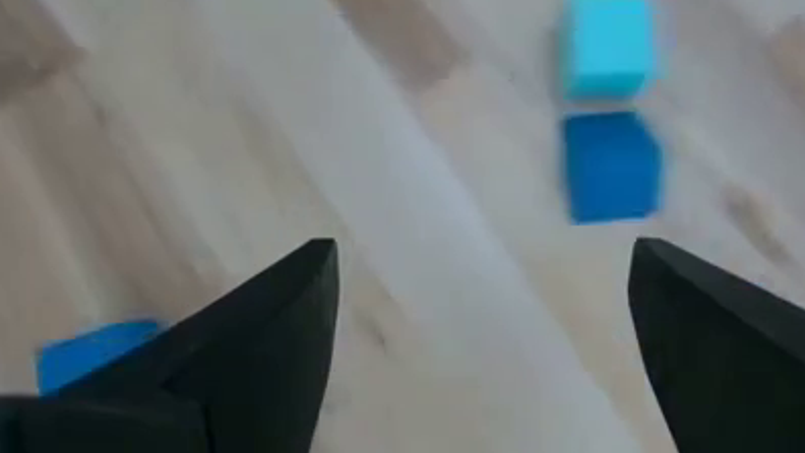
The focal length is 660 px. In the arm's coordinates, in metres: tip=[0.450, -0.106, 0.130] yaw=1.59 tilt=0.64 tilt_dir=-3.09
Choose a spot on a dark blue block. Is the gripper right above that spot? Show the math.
Dark blue block: at (612, 149)
Spot straight below the gripper: (465, 316)
Gap right in the image ≈ 0.054 m
Gap up in the image ≈ 0.060 m
Image right, in the arm's axes = (cos(yaw), sin(yaw)) = (cos(1.59), sin(1.59)) = (-0.019, 1.000)
Image up, in the arm's axes = (-sin(yaw), cos(yaw)) = (-1.000, -0.019)
Move = gap right × image right + gap up × image up = 0.054 × (-0.019, 1.000) + 0.060 × (-1.000, -0.019) = (-0.061, 0.053) m
Goal = tip + move = (0.450, -0.106) + (-0.061, 0.053) = (0.389, -0.053) m
Distance to move = √((-0.061)² + 0.053²) = 0.081 m
Lined up (within 0.02 m)? 0.081 ≥ 0.02, so no
